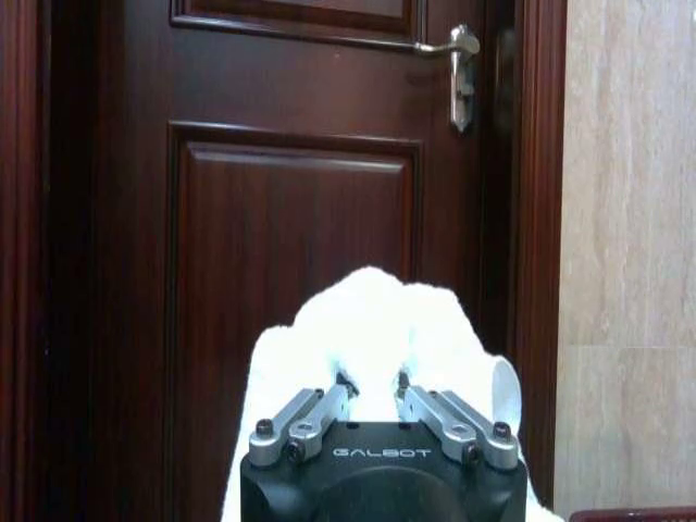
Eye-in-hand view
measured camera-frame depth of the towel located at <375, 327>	20 centimetres
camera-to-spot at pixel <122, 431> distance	60 centimetres
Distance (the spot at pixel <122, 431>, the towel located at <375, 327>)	61 centimetres
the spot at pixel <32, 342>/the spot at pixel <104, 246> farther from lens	the spot at pixel <104, 246>
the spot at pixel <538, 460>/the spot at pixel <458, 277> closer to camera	the spot at pixel <538, 460>
